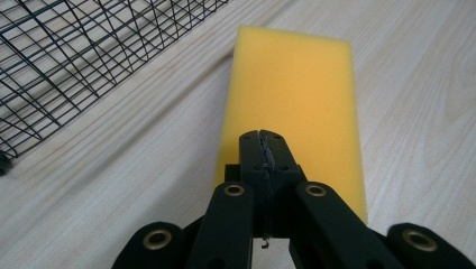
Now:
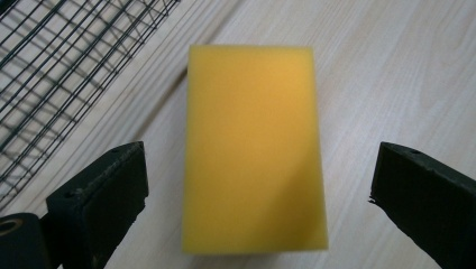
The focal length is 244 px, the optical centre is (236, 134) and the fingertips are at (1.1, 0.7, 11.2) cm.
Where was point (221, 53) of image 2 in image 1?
[267, 33]
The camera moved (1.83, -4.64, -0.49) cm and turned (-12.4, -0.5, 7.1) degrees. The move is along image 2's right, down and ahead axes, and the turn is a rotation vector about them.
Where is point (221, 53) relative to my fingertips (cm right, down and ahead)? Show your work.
In image 1: (267, 33)
Lens distortion: small
Corrected for the turn = (267, 33) rotated by (12.4, 0.5, -7.1) degrees = (255, -40)
Parallax in y = -40 - 53 = -93 px
Pixels from centre = -40 - 134 = -174 px
Depth = (focal length × move down - pixels from centre × move ahead) / parallax = (244 × (-4.64) - (-174) × (-0.49)) / (-93) = (-1132.16 - 85.26) / (-93) = -1217.42 / (-93) = 13.1 cm
Right of the camera = (x - centre x) × depth / focal length = (221 - 236) × 13.1 / 244 = -0.8 cm
Down from the camera = (y - centre y) × depth / focal length = (53 - 134) × 13.1 / 244 = -4.3 cm
From the fingertips = (right, down, depth) - fingertips = (-0.8, -4.3, 13.1) - (1.1, 0.7, 11.2) = (-1.9, -5.0, 1.9) cm
Between the fingers? no
